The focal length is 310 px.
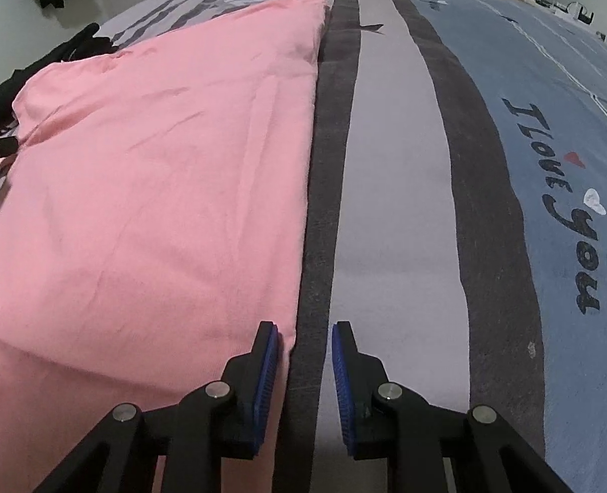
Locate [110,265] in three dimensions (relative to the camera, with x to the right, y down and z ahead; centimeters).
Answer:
(-10.0, 1.0, 13.9)

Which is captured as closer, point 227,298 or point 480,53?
point 227,298

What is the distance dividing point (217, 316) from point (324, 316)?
0.045 metres

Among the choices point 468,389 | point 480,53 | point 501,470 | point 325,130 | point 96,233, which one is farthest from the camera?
point 480,53

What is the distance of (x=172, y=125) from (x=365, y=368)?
19.8cm

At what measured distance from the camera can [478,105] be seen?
19.1 centimetres

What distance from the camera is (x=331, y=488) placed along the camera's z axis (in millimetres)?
86

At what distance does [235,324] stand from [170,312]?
0.032 metres

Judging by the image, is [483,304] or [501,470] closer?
[501,470]

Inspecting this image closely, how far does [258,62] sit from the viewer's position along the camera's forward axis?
0.235 m

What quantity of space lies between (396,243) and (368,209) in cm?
2.2

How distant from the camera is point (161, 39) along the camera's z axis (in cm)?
33.2

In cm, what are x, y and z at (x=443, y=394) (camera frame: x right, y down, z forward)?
(5.4, 5.7, 10.1)

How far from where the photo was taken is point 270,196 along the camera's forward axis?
15.3cm

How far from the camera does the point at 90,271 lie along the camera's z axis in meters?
0.139

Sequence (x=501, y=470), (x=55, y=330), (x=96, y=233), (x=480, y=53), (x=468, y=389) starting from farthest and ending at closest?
1. (x=480, y=53)
2. (x=96, y=233)
3. (x=55, y=330)
4. (x=468, y=389)
5. (x=501, y=470)

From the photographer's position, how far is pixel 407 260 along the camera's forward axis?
133 mm

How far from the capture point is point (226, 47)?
0.268 meters

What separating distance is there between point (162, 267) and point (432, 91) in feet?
0.724

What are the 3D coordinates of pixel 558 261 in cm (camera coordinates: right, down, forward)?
(13.6, 0.7, 12.4)

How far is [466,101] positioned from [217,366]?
23.8 cm

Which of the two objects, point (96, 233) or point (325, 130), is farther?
point (325, 130)

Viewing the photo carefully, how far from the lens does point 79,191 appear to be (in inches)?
6.73
